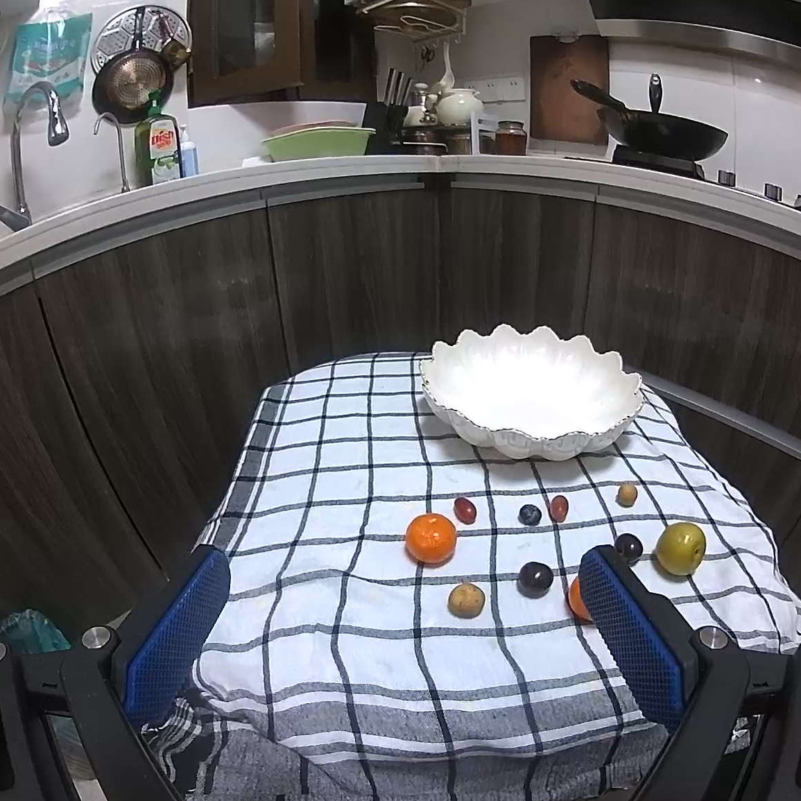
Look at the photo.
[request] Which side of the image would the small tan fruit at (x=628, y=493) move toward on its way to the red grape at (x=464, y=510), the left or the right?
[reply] left
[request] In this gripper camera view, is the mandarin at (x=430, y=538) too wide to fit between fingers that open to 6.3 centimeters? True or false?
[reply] false
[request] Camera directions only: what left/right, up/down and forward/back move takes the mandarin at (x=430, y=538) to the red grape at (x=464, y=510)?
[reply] right by 3.6 centimeters, up by 1.3 centimeters and forward by 5.2 centimeters
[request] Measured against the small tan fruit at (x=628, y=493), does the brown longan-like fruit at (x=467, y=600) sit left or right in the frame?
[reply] left
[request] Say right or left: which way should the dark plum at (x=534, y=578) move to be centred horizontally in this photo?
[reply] left
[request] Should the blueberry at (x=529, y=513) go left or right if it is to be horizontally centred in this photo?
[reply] left
